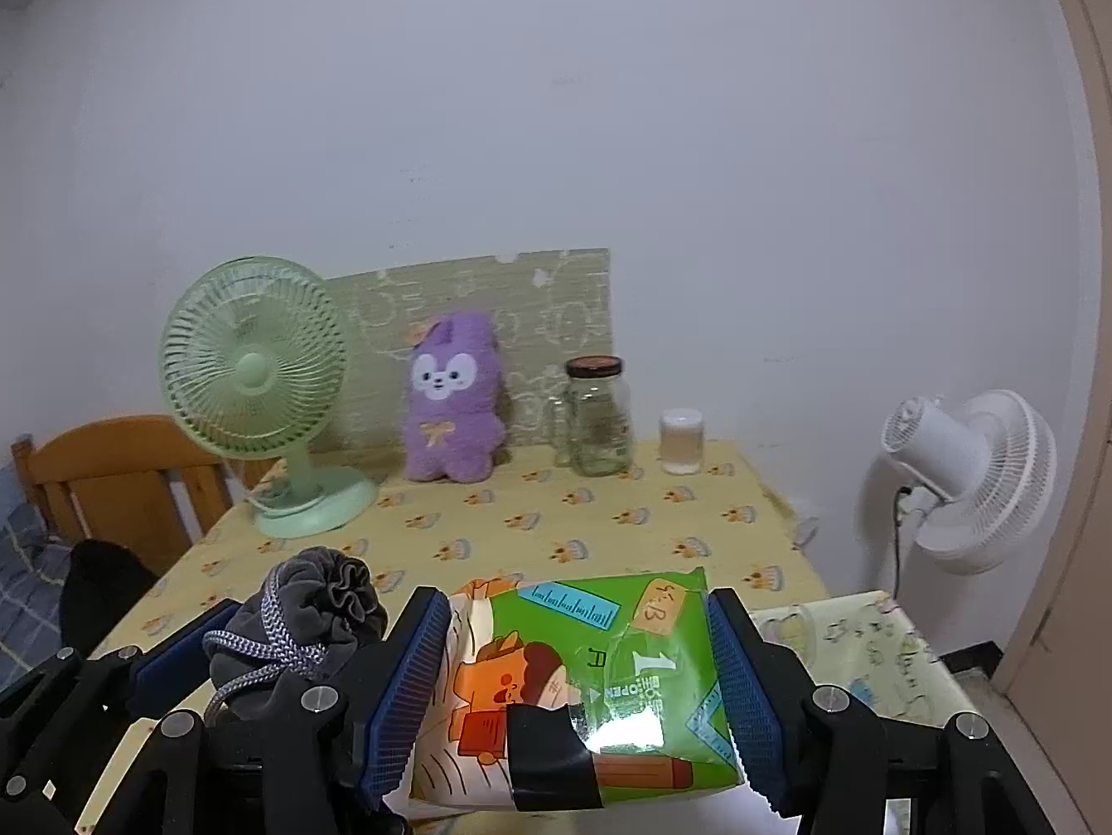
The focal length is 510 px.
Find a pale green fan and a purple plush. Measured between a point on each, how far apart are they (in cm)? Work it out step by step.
Pale green fan: pixel (253, 355), depth ≈ 41.5 cm
Purple plush: pixel (452, 426), depth ≈ 62.2 cm
Offset across the image ≈ 16.7 cm
Depth offset = 62.2 - 41.5 = 20.7 cm
Total distance = √(offset across the image² + depth offset²) = √(16.7² + 20.7²) = 26.6 cm
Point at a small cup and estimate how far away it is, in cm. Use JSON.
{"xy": [682, 426], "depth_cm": 61.0}
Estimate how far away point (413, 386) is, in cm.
63.9
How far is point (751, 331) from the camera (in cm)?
68.0
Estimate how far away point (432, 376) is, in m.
0.627
